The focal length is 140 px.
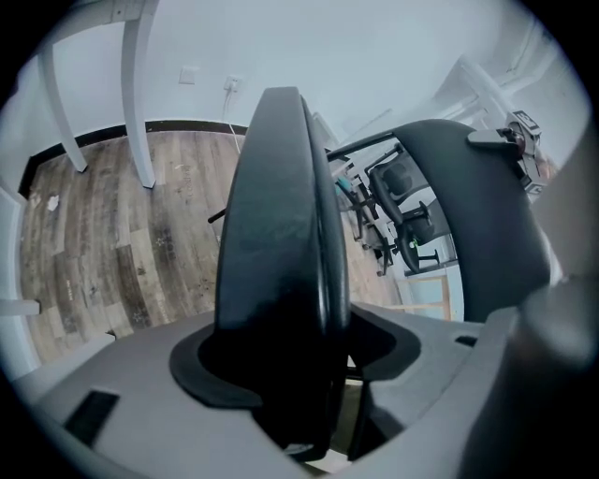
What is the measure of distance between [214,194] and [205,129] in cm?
53.4

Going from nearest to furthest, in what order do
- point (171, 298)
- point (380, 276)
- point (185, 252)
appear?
point (171, 298)
point (185, 252)
point (380, 276)

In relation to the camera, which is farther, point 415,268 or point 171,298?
point 415,268

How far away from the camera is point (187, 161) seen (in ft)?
2.108

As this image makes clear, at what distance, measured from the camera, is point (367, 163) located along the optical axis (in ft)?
5.687

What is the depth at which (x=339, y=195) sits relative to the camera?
4.932 feet

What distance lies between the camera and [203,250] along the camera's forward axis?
0.598m

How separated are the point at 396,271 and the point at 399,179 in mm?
1420

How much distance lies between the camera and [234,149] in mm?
863

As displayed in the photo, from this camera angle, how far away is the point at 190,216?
1.962 ft

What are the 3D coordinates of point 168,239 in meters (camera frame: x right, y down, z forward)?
(-0.587, 0.008, 0.508)

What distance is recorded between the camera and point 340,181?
1.580 m

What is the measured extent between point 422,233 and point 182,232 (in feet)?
7.231

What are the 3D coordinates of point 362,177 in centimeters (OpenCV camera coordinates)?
(95.4, -88.0, 186.7)

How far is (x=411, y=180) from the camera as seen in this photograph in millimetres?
1218

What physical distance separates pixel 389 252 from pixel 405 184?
2.772 feet

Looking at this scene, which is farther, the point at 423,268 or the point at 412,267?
the point at 423,268
